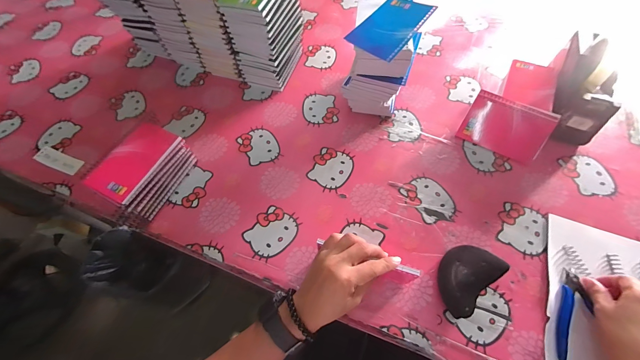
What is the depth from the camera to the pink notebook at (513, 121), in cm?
48.4
